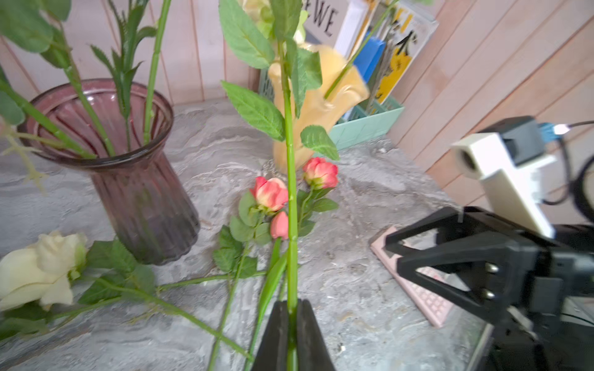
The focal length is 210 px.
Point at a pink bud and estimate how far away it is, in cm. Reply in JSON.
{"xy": [279, 224], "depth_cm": 35.1}
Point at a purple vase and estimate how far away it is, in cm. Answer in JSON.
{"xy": [147, 204], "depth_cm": 21.8}
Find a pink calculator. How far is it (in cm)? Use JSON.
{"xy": [434, 305], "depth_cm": 36.1}
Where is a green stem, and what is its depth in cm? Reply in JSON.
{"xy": [147, 117], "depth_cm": 18.9}
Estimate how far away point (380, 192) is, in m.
0.503
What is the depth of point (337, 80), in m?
0.305
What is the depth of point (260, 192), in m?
0.364
